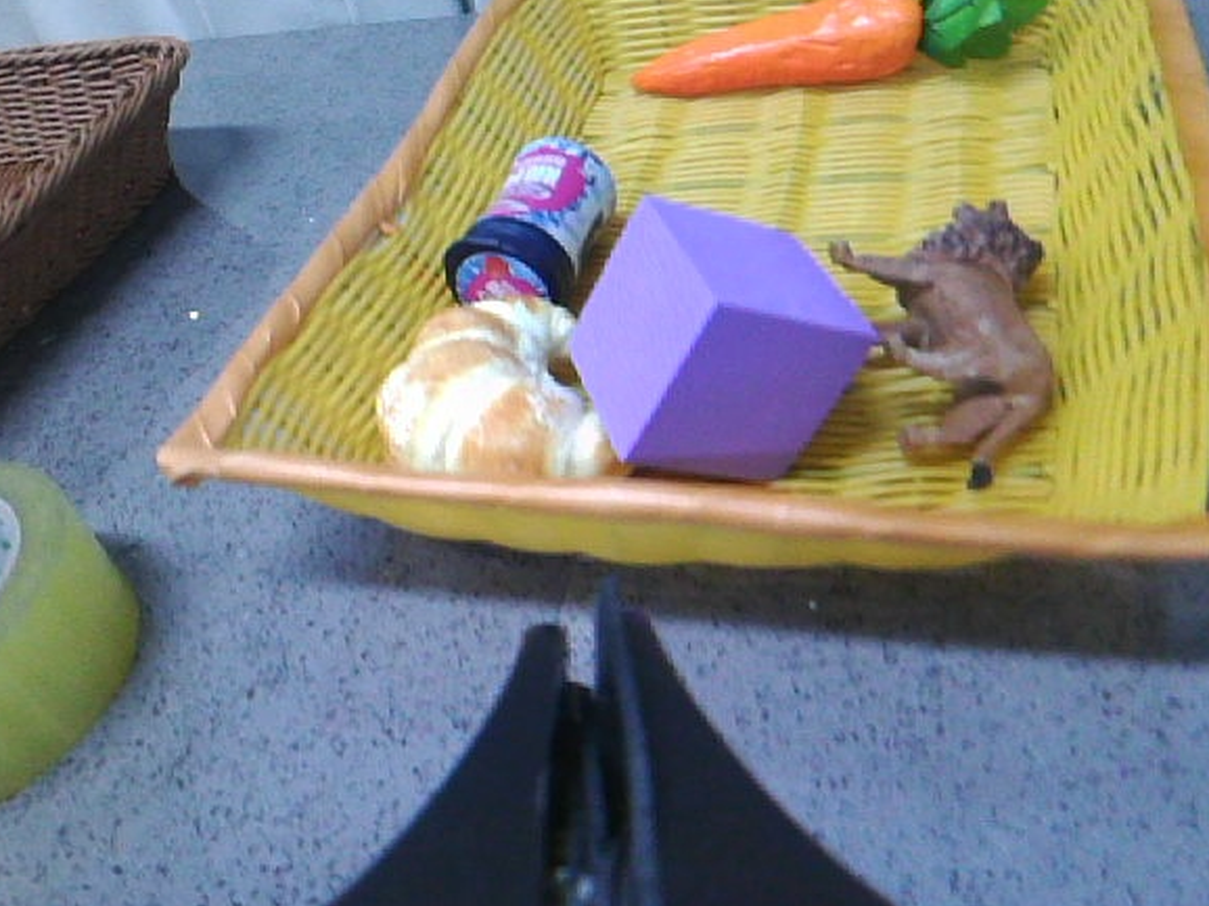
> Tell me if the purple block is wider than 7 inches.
no
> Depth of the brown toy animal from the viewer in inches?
12.7 inches
